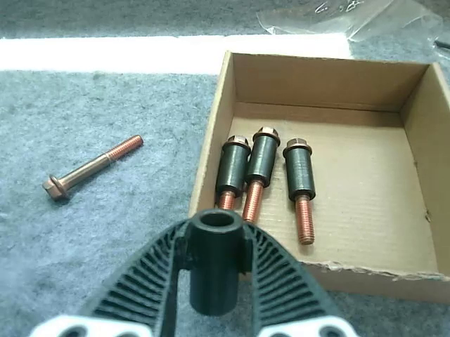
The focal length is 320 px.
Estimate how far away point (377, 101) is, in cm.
25.7
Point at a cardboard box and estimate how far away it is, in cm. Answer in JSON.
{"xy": [210, 140], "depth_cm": 18.6}
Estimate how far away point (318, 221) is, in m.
0.21
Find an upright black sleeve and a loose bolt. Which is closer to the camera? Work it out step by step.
Upright black sleeve: pixel (213, 267), depth: about 11.4 cm
Loose bolt: pixel (91, 169), depth: about 22.9 cm
Compare the depths: 11.4 < 22.9
Answer: upright black sleeve
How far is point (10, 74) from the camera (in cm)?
30.3
